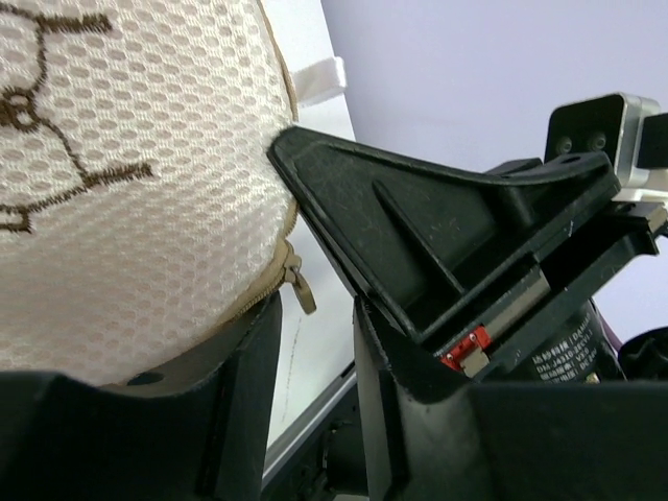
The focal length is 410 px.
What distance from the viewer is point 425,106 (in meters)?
0.552

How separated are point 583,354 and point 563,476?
0.147 meters

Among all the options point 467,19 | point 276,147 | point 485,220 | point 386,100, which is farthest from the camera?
point 386,100

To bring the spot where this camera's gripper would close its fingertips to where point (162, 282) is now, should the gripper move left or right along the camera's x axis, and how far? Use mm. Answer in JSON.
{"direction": "left", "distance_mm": 39}

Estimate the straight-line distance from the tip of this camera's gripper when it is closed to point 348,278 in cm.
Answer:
1.6

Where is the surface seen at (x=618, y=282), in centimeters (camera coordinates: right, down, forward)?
(34.7, 3.5, 49.0)

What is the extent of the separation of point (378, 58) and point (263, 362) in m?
0.545

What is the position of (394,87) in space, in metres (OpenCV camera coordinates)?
(0.085, -0.230, 0.565)

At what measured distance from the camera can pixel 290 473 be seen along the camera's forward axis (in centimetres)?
36.2

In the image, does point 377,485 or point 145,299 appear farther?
point 145,299

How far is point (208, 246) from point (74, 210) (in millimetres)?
33

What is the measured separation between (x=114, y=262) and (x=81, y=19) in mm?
56

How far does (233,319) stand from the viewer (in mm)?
121

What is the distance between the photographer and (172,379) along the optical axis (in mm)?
73

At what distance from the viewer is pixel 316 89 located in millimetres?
137

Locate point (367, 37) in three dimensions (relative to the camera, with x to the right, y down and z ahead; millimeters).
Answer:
(49, -300, 563)

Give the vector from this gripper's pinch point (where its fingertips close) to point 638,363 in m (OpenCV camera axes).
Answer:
(0.135, 0.029, 0.022)

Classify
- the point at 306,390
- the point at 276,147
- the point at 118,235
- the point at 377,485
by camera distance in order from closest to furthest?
1. the point at 377,485
2. the point at 118,235
3. the point at 276,147
4. the point at 306,390

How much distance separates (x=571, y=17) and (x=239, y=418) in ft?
1.786

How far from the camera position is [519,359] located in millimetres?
133

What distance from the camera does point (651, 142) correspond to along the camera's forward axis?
0.172m

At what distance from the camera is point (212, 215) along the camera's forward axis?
112 mm

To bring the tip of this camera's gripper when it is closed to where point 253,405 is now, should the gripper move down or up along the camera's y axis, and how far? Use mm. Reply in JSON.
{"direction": "down", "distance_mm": 21}

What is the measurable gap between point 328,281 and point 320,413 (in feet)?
0.463

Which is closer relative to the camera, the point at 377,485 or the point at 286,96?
the point at 377,485

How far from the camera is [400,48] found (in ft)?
1.790

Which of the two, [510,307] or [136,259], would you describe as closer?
[136,259]
